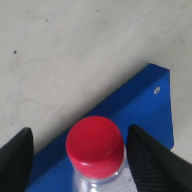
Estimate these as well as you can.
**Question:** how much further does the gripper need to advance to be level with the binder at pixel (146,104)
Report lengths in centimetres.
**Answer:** 6.8 centimetres

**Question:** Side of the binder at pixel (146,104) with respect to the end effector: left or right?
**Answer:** Right

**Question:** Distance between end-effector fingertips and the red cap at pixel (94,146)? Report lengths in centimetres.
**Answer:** 1.8 centimetres

